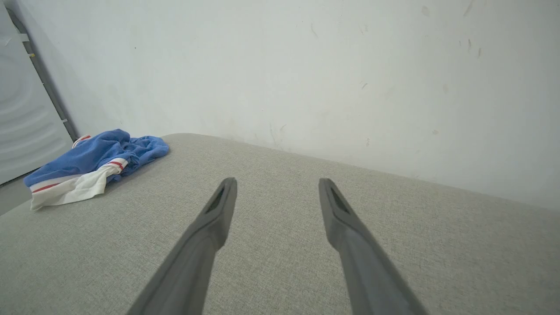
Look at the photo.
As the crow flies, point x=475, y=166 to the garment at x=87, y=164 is 71.9cm.
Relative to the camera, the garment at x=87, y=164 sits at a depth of 35.9cm.
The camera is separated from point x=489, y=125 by 37.2cm.
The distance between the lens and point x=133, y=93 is 83.6cm.
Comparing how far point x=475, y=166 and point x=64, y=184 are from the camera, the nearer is point x=64, y=184.
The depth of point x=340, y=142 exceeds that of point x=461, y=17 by 20.5cm.
